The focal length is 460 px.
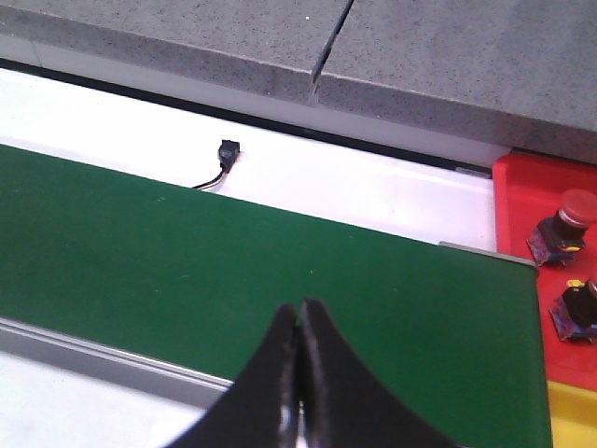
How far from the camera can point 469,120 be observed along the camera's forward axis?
1.536 feet

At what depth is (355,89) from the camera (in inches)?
18.72

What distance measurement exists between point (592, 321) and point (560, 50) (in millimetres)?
327

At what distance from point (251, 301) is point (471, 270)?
0.171 meters

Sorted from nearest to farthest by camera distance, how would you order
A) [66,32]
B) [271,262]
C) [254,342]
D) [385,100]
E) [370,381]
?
[370,381] < [254,342] < [271,262] < [385,100] < [66,32]

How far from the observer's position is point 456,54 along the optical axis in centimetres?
51.3

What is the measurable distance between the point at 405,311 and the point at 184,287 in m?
0.161

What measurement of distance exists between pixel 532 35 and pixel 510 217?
0.770 feet

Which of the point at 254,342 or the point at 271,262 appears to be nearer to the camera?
the point at 254,342

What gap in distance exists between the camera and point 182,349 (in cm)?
30.3

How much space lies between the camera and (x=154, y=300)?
0.325 meters

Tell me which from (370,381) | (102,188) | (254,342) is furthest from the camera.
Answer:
(102,188)

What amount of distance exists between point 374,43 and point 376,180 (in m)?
0.154

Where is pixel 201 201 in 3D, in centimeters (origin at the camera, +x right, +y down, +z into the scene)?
(-7.9, -1.0, 38.6)

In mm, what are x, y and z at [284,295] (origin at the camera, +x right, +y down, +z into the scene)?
(-9, 60, 334)

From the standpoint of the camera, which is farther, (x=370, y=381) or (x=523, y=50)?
(x=523, y=50)

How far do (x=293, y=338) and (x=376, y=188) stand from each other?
1.392ft

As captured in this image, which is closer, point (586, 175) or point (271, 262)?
point (271, 262)

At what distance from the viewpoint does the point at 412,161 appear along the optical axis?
1.761ft

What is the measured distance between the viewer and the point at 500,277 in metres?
0.355

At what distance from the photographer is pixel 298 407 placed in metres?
0.089

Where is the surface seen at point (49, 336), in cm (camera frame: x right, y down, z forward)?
(-16.4, 8.2, 30.9)

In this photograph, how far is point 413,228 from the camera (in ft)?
1.550
